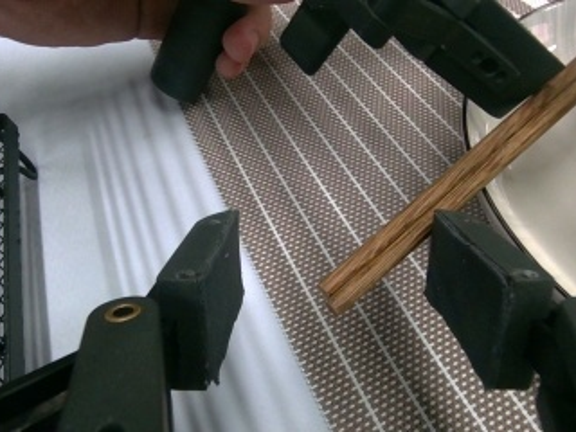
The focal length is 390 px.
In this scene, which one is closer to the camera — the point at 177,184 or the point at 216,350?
the point at 216,350

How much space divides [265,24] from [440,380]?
148mm

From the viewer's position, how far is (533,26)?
15.5cm

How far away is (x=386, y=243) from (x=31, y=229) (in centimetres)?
14.4

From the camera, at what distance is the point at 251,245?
14.6cm

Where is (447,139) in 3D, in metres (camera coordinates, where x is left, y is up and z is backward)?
(-0.068, 0.033, -0.165)

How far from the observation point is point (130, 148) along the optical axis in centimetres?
18.0

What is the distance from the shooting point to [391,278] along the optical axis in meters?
0.13

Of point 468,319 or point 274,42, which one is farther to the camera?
point 274,42

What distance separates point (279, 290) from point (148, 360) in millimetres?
81

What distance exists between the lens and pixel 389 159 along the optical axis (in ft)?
0.53

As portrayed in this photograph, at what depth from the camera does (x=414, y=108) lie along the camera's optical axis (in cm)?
17.7

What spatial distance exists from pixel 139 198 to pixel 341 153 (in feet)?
0.28

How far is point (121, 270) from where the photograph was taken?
0.15 metres

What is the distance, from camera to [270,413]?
11.5 cm

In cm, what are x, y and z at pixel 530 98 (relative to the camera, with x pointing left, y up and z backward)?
(-7.5, 3.7, -11.8)

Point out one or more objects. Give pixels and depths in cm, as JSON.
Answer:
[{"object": "white plate", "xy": [555, 224], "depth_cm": 12.9}, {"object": "striped placemat", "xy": [328, 162], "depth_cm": 16.4}]

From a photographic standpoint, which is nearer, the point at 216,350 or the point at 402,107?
the point at 216,350
